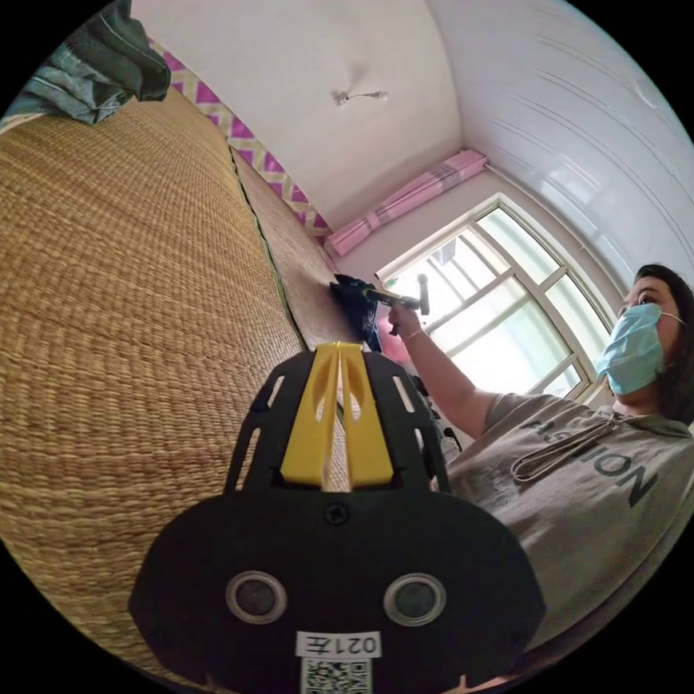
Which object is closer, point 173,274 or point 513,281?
point 173,274

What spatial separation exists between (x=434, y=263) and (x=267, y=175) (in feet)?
6.32

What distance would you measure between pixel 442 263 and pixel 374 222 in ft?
2.94

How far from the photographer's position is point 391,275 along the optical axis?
229.8 centimetres

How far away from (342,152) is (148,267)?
2.43 meters

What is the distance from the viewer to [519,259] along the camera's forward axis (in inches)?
74.04

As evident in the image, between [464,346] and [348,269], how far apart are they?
1470mm

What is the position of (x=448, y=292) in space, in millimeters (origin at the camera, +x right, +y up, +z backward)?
(1044, 554, -2120)

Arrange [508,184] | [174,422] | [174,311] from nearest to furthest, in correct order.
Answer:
[174,422] → [174,311] → [508,184]

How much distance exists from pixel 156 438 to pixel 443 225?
8.887ft

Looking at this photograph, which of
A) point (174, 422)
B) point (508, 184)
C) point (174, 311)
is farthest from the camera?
point (508, 184)

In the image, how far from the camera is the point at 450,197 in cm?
211.5

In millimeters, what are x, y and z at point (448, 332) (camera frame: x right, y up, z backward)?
(992, 139, -2051)

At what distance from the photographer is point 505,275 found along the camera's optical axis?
6.216 feet

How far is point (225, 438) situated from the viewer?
0.445ft

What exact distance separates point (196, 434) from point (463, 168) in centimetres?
318.5

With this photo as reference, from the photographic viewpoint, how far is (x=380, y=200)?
240.3 cm

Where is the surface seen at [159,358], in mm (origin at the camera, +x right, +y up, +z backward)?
(-128, -8, -120)

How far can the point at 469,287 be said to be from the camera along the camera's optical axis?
2046 millimetres

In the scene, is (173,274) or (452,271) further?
(452,271)

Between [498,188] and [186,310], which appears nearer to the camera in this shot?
[186,310]

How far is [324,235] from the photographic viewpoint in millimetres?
2545

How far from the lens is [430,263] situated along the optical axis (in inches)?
88.55
